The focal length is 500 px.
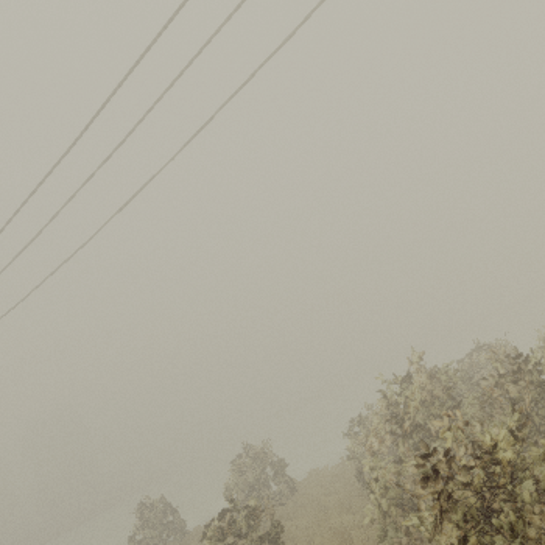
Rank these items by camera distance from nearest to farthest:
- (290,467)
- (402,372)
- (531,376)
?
1. (531,376)
2. (290,467)
3. (402,372)

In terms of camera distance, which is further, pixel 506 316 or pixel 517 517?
pixel 506 316

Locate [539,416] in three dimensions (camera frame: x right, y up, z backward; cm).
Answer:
(487, -266, -918)

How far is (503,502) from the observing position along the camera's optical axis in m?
5.71

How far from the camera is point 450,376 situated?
12.0 meters

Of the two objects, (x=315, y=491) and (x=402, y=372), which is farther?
(x=402, y=372)

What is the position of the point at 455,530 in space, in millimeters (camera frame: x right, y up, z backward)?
(2457, -3491, -6723)

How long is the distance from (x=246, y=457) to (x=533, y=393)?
13.8 metres

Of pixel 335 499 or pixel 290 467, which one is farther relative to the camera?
pixel 290 467

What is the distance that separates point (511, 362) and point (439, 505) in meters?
4.08

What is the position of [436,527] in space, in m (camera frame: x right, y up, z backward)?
(1.78, -2.78, -5.42)

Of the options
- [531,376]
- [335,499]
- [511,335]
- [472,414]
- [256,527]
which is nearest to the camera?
[531,376]

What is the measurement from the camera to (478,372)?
1651 cm

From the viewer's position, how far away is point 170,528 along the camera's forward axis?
20.7 metres

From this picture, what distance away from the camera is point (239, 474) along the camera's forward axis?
19.2m

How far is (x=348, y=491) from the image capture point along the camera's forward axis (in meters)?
17.4
